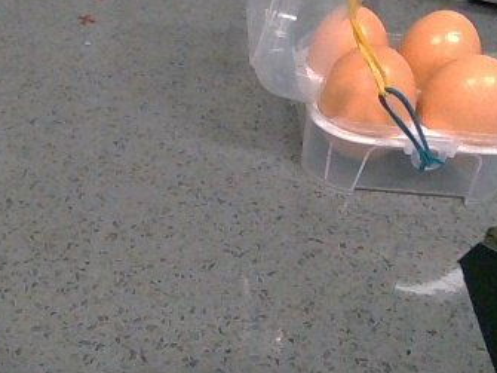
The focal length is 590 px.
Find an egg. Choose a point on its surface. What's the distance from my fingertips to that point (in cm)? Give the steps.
Where the fingertips would meet: at (222, 250), depth ≈ 10.2 cm
Egg: at (471, 97), depth ≈ 24.8 cm
Ahead = object depth - fingertip depth = 24.8 - 10.2 = 14.6 cm
Right of the fingertips ≈ 11.8 cm
Down from the fingertips ≈ -3.3 cm
Straight-line distance = √(ahead² + right² + down²) = √(14.6² + 11.8² + (-3.3)²) = 19.1 cm
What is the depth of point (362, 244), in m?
0.243
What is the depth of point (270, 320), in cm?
20.7
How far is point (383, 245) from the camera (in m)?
0.243
